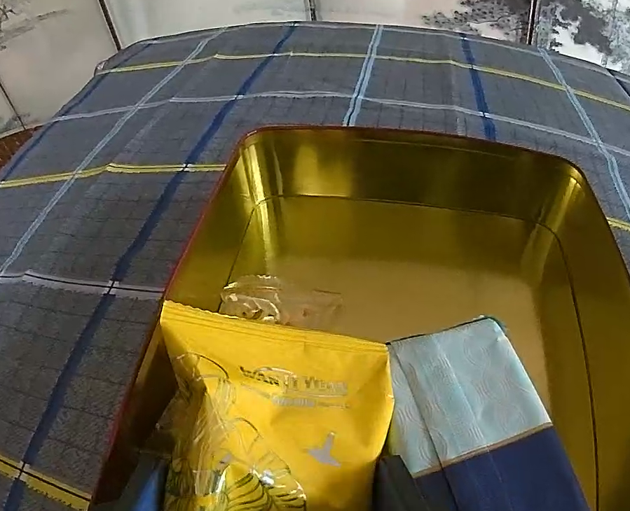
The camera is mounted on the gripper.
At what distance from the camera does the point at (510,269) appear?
20.8cm
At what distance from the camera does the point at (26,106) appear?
112.3cm
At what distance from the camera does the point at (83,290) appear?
21.8cm
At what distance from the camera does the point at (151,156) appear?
30.5cm
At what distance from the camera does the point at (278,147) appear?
22.1cm
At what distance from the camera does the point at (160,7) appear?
89.4cm
